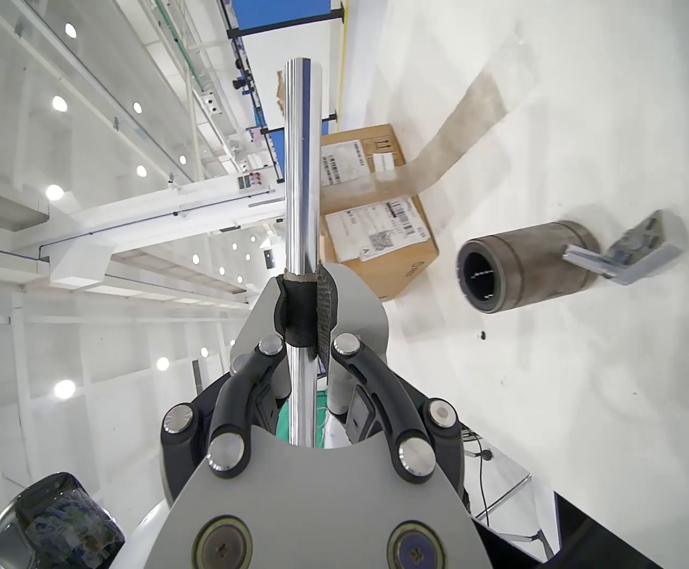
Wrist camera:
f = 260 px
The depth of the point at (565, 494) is 0.189 metres.
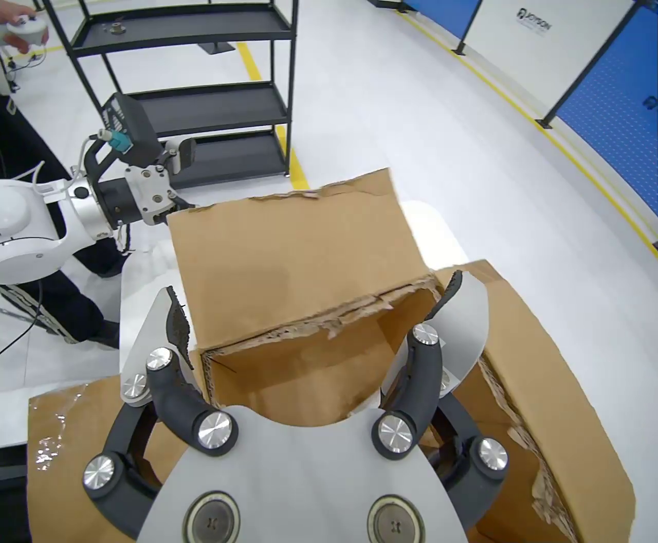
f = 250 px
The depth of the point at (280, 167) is 1.392 metres.
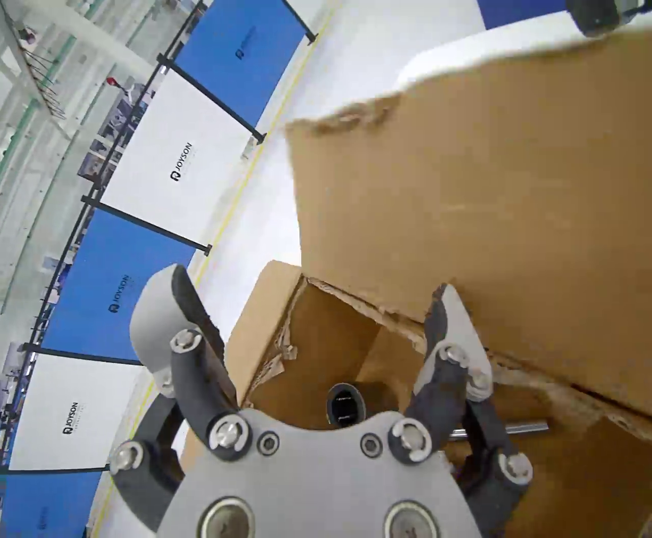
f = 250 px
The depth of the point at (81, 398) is 2.236 metres.
